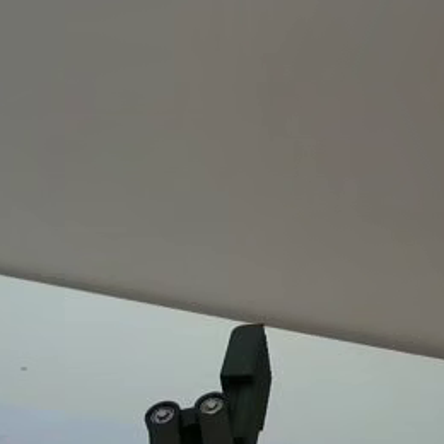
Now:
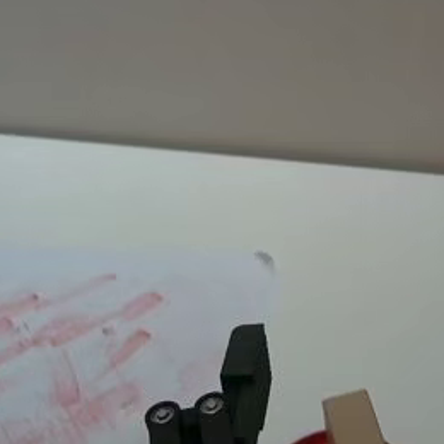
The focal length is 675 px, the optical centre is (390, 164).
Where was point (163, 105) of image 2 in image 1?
[243, 278]
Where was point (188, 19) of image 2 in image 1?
[277, 204]
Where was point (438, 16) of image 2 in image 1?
out of view
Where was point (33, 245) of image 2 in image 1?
[105, 419]
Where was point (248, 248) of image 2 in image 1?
out of view
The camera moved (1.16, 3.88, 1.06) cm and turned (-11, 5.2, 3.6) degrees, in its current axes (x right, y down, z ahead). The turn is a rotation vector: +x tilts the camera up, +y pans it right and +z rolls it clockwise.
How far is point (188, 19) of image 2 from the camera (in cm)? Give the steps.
Match in image 1: (277, 204)
Lens distortion: small
Without the rotation = (277, 204) rotated by (11, -5.2, -3.6) degrees = (211, 83)
Disparity in y = 83 - 19 = 64 px
Pixels from centre = 83 - 164 = -81 px
Depth = (focal length * move down - pixels from centre * move ahead) / disparity = (675 * 3.88 - (-81) * 1.06) / 64 = (2619 - (-85.86)) / 64 = 2704.86 / 64 = 42.3 cm
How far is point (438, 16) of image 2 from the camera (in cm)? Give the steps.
Match in image 1: out of view, so can't triangulate
Estimated depth ≈ 39.2 cm
